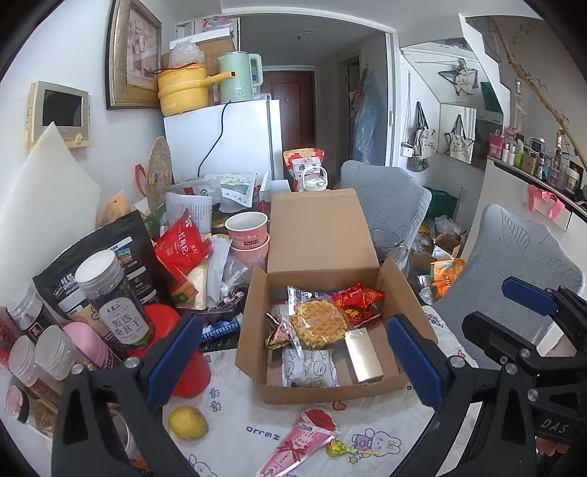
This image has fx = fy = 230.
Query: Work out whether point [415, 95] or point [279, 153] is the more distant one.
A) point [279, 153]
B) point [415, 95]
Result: B) point [415, 95]
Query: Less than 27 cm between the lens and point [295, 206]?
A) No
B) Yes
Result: A) No
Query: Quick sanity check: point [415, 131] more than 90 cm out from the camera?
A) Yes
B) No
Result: A) Yes
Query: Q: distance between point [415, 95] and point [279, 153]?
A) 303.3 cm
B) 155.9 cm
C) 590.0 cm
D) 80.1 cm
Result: B) 155.9 cm
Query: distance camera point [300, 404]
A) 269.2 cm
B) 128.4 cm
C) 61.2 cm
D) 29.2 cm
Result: D) 29.2 cm
